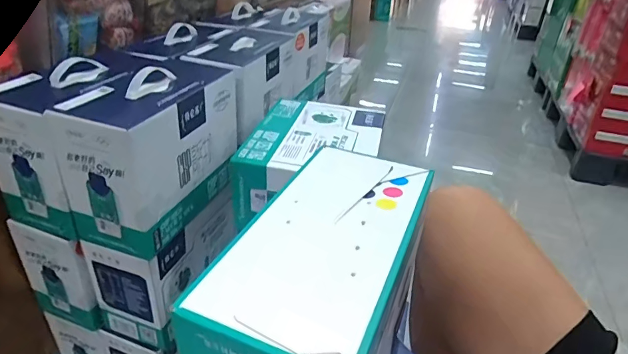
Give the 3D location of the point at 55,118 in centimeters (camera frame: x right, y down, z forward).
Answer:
(-32.8, -7.4, 53.6)

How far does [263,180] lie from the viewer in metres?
0.623

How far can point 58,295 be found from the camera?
730 mm

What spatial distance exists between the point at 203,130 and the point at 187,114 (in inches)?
2.29

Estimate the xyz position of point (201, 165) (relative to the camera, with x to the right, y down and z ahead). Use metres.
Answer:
(-0.184, -0.019, 0.690)

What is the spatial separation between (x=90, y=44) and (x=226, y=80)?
0.923 feet

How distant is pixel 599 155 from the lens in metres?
1.503

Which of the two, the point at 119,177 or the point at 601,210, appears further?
the point at 601,210

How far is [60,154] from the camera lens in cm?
56.5

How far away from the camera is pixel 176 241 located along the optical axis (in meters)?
0.679

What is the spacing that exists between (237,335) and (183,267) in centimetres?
50.4

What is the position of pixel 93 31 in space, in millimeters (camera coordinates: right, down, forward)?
(-403, -266, 772)

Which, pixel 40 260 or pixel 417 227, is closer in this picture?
pixel 417 227

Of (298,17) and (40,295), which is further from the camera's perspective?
(298,17)

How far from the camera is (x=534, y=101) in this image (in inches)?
100.28

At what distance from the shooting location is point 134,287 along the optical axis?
666mm

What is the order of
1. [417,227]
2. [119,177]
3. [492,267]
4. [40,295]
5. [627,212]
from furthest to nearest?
[627,212] > [40,295] > [119,177] > [492,267] > [417,227]

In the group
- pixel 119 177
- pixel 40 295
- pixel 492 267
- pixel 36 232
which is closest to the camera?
pixel 492 267

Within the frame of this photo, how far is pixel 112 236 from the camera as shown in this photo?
2.014 feet

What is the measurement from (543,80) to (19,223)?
88.02 inches

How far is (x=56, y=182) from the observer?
0.594 meters

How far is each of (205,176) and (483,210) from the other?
1.441ft

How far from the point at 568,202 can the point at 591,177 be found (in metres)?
0.170
